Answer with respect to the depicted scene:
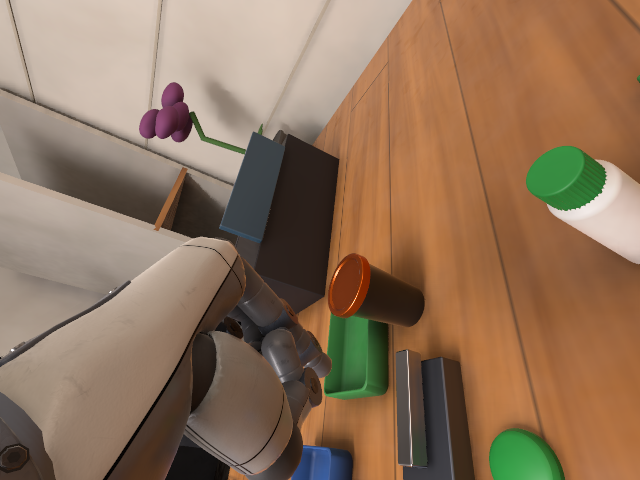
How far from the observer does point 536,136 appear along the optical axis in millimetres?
280

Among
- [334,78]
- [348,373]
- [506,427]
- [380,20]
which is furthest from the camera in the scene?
[334,78]

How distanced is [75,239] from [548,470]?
1452 millimetres

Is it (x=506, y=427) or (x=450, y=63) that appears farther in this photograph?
(x=450, y=63)

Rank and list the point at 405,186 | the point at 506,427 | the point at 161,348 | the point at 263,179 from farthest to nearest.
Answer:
1. the point at 263,179
2. the point at 405,186
3. the point at 506,427
4. the point at 161,348

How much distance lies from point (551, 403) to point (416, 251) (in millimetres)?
195

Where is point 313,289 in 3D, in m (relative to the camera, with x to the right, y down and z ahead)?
(-0.011, 0.083, 0.541)

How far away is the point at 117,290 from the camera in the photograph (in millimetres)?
96

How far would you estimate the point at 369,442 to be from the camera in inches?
12.97

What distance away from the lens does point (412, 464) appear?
0.740ft

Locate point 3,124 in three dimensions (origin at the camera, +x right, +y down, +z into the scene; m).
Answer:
(-1.129, -0.412, 1.144)

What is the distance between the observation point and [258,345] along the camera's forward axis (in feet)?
0.503

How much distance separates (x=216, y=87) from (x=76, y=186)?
2.909 ft

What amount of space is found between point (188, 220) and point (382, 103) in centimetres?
118.5

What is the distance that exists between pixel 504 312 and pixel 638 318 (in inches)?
3.13

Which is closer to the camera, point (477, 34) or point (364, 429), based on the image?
point (364, 429)

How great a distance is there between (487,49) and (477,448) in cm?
41.9

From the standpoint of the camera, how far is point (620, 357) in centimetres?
17.9

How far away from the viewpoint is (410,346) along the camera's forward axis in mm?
326

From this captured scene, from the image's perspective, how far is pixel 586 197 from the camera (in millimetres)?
146

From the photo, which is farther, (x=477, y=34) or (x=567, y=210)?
(x=477, y=34)

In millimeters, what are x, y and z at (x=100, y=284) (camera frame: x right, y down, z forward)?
(-1057, 214, 1545)

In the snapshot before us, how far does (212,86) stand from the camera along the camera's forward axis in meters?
0.979
